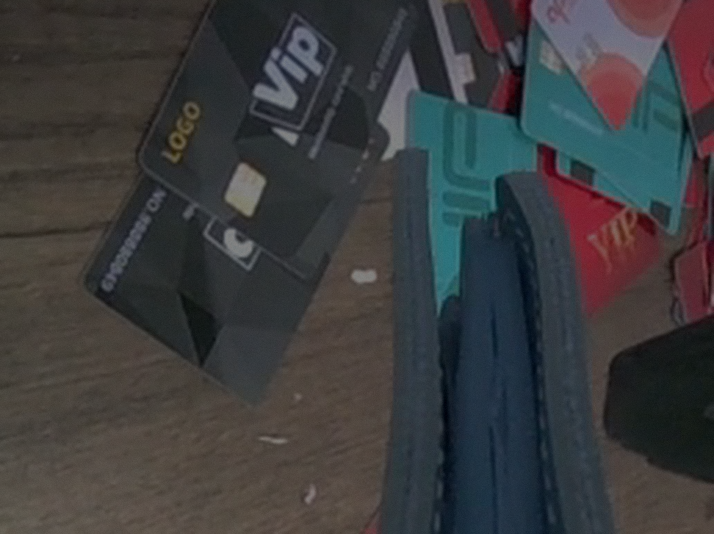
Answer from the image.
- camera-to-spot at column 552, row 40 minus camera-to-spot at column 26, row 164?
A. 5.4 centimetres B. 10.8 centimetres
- B
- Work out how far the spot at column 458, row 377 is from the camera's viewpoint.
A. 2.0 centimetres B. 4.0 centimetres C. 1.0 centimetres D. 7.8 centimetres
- D
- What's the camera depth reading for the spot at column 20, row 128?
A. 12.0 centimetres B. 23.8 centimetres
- B
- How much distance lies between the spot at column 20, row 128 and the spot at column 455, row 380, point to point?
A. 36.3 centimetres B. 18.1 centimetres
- B
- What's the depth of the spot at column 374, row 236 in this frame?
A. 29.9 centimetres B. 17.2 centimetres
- A
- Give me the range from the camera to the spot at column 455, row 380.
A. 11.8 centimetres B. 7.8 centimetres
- B
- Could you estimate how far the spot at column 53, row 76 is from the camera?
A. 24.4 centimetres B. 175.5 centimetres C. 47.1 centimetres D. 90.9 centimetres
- A
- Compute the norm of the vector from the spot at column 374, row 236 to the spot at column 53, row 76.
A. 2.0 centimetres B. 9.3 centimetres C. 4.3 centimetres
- B
